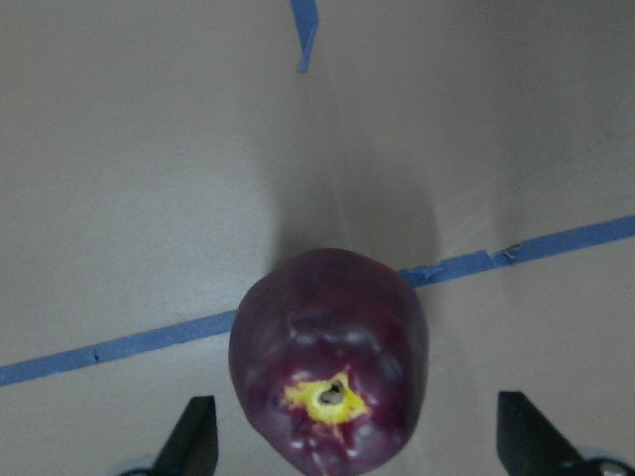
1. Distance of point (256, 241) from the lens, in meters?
0.206
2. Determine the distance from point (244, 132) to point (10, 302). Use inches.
5.4
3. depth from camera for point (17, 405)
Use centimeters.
22.7
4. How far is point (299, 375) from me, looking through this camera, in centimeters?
13.9
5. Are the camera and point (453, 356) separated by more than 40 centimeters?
No
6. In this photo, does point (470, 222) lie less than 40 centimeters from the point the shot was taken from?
Yes
